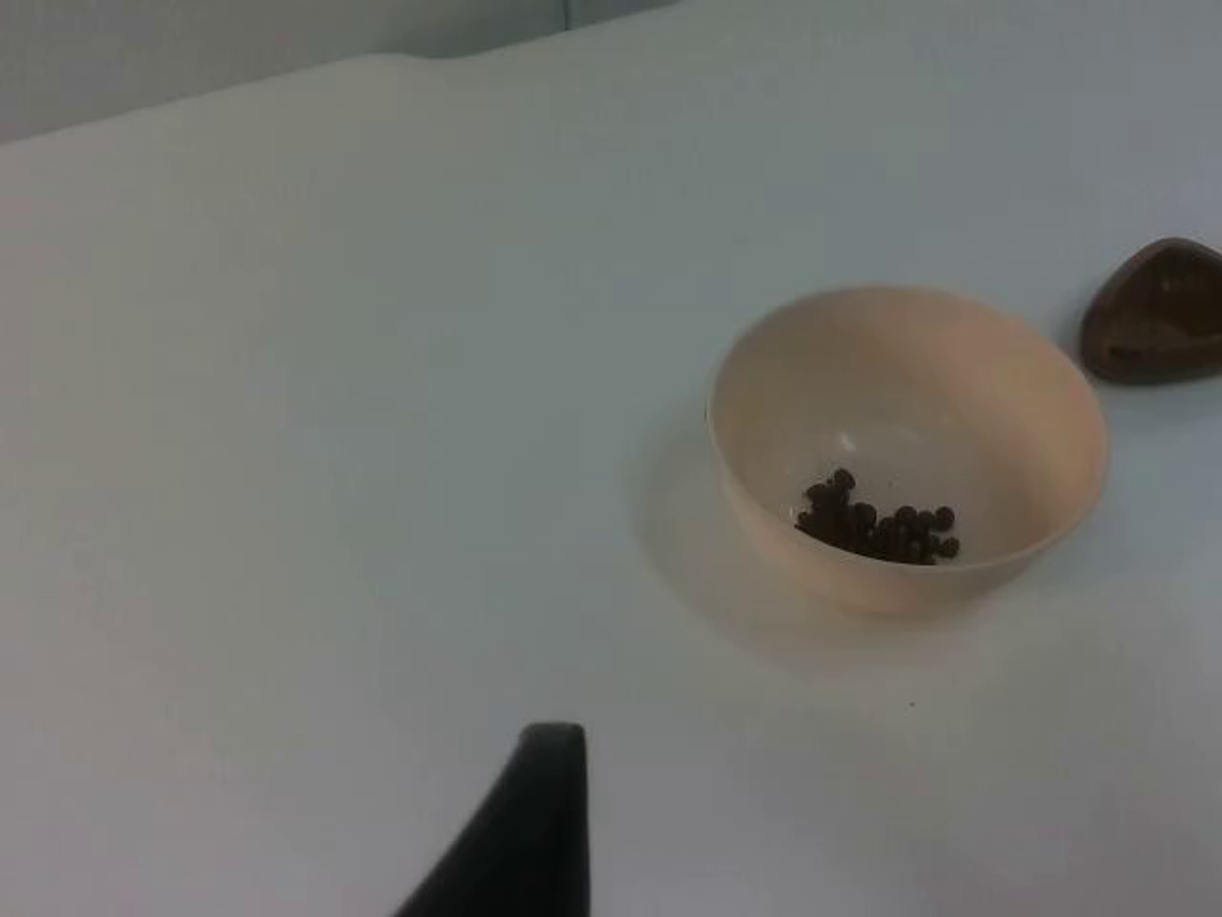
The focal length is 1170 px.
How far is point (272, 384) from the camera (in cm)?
54.7
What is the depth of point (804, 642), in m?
0.457
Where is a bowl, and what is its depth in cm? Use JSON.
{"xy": [927, 392], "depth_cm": 50.3}
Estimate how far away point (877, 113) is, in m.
0.685
